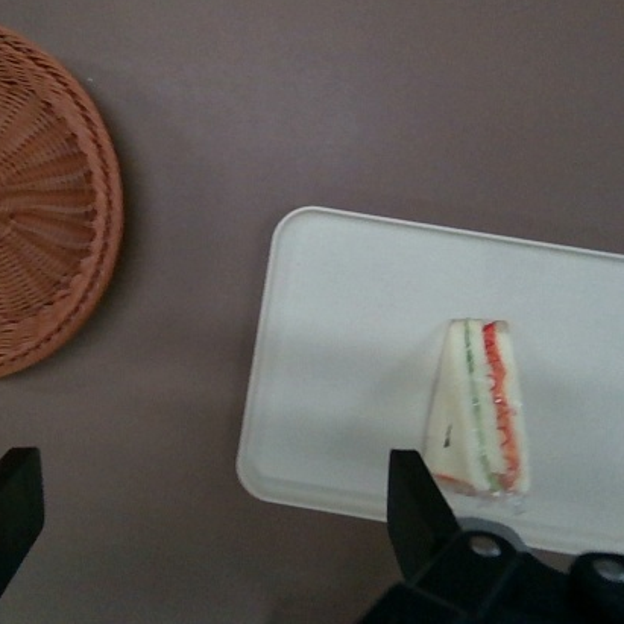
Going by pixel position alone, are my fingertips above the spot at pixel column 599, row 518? Yes.
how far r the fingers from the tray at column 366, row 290 About 36.3 centimetres from the tray at column 366, row 290.
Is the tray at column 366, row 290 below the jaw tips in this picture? No.
